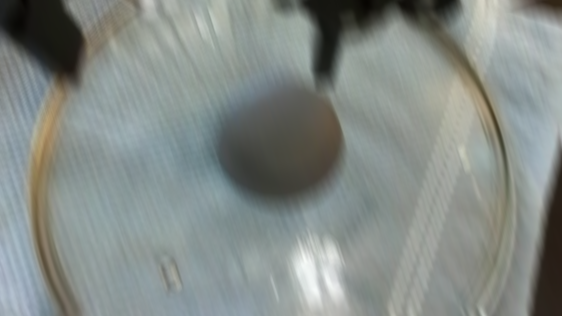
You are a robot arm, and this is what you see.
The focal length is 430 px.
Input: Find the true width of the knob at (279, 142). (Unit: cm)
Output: 7
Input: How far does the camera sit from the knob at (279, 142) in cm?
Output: 21
